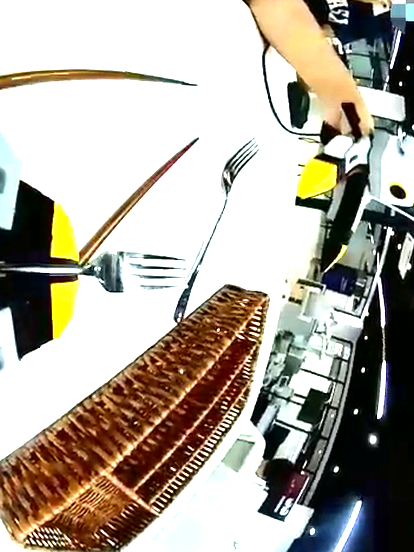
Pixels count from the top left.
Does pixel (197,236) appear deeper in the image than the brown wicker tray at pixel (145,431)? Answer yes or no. yes
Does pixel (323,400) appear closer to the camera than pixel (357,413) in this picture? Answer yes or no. yes
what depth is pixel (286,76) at About 333 mm.
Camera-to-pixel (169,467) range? About 236 mm from the camera.
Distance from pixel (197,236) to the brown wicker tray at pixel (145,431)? Estimated: 164 mm.
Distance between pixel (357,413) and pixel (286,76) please Just about 6105 mm.
